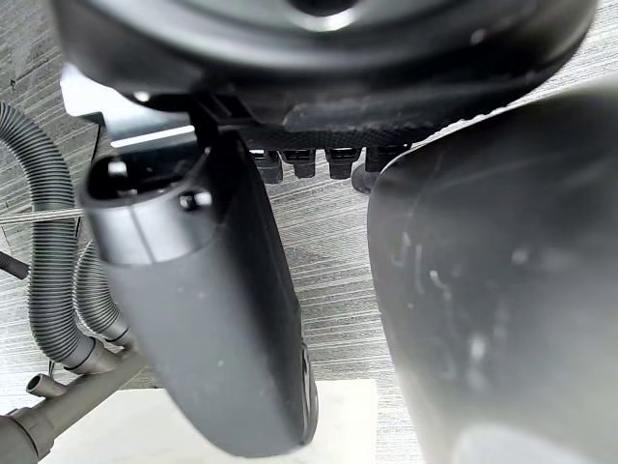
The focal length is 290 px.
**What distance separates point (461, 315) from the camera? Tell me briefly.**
The camera is 0.079 m from point (461, 315).

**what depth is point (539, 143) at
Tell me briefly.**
It's about 0.075 m away.

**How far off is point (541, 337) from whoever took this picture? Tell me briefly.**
I'd say 0.065 m.

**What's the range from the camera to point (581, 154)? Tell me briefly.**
Looks like 0.067 m.

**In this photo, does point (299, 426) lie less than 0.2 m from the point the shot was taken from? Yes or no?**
Yes

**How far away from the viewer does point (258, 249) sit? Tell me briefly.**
0.068 m or so.

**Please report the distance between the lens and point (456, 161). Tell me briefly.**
The depth is 0.088 m.

